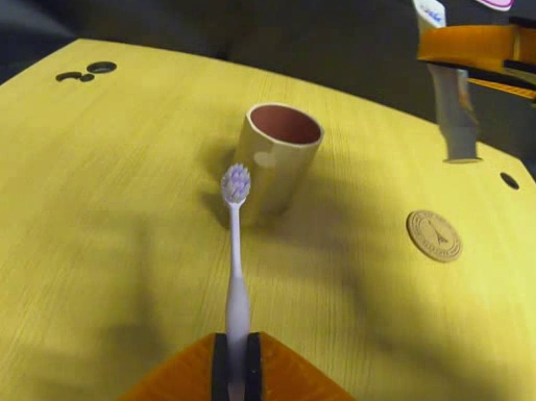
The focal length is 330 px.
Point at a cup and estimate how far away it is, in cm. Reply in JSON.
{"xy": [267, 145], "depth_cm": 28.1}
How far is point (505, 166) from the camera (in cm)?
60.2
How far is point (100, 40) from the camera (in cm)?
57.2
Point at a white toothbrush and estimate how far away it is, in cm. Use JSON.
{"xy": [235, 183], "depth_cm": 16.8}
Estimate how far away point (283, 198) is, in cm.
32.8
